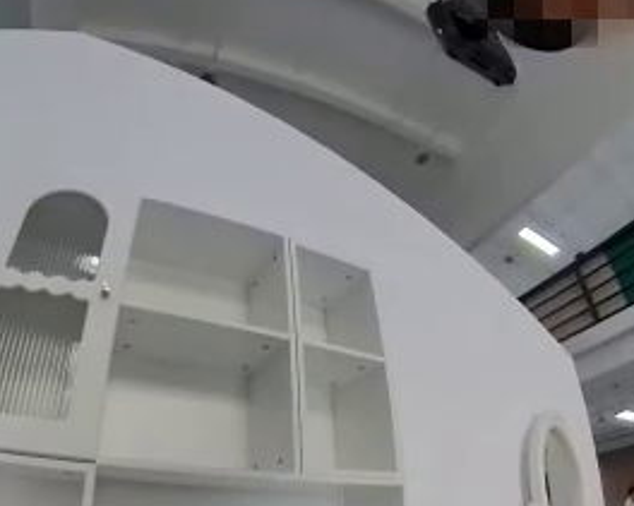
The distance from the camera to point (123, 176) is 1.23 m.
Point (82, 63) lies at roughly 1.68 m from the camera.
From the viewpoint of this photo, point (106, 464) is 0.44 m away.
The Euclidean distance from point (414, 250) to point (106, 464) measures 1.62 m.
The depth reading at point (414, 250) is 1.81 m.
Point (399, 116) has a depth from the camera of 5.40 m.
